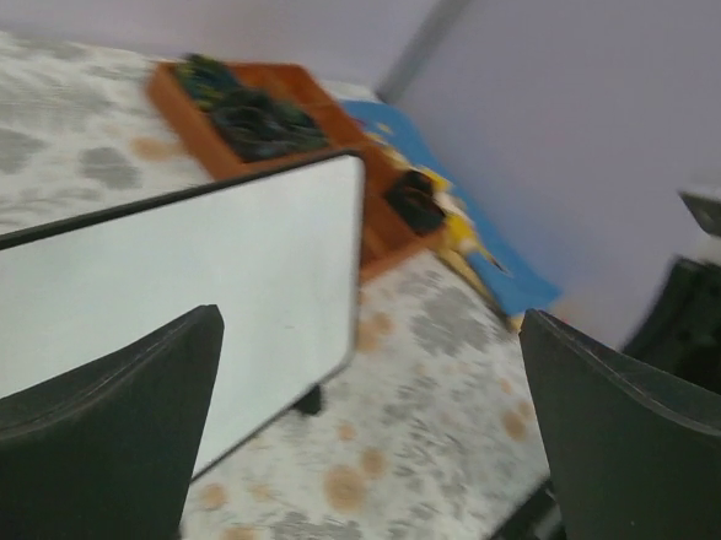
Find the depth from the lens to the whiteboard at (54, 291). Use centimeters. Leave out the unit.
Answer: 24.9
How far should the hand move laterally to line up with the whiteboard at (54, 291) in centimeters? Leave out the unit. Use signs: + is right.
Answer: -15.3
